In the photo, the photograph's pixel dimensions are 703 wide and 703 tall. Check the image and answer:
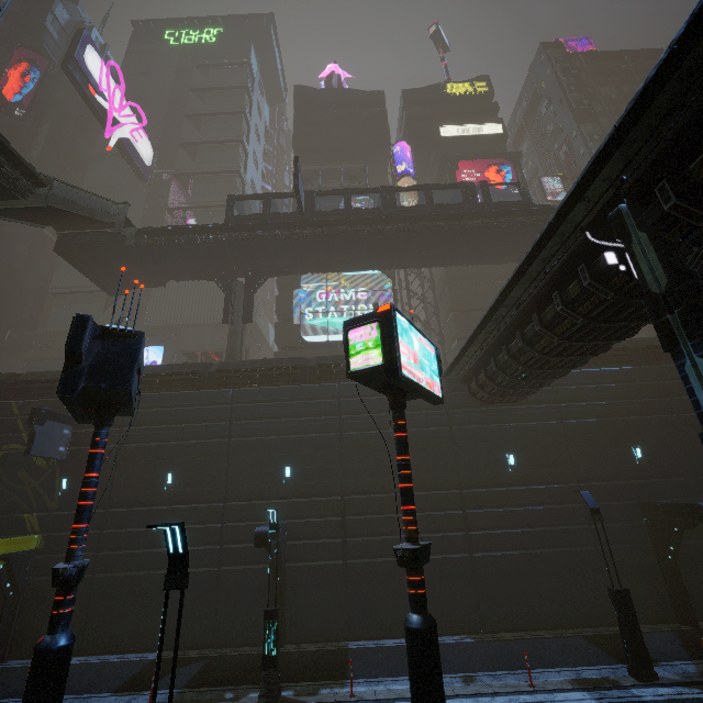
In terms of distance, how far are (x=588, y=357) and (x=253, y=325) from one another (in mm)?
32960

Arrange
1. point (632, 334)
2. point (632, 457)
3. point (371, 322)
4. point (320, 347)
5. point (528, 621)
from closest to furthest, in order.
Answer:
point (371, 322) < point (632, 334) < point (528, 621) < point (632, 457) < point (320, 347)

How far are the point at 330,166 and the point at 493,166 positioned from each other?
18.9 m

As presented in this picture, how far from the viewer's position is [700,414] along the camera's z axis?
676cm

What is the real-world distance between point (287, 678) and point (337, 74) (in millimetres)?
64458

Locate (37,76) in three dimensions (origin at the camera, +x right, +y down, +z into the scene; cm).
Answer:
(-4910, -4308, 5503)

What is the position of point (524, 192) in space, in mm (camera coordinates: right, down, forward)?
(12828, -11769, 26062)

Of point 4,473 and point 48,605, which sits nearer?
point 48,605

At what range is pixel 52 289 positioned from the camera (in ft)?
134

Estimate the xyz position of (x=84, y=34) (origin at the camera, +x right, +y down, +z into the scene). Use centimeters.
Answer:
(-2766, -3277, 3634)

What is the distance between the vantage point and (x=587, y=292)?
9625 mm

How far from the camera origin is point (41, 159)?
49.1 metres

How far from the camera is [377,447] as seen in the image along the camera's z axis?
1881 cm

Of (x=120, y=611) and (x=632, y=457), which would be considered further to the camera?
(x=632, y=457)

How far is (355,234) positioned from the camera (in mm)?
25219

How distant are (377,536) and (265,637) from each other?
6.78m

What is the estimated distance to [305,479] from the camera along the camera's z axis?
18266 millimetres

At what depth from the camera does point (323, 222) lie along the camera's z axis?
24938 millimetres

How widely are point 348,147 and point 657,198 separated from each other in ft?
139

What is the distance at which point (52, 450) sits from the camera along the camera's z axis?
17562 mm

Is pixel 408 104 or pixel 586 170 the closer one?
pixel 586 170

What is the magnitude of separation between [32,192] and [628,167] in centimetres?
2414

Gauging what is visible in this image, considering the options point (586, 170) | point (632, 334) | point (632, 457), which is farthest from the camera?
point (632, 457)
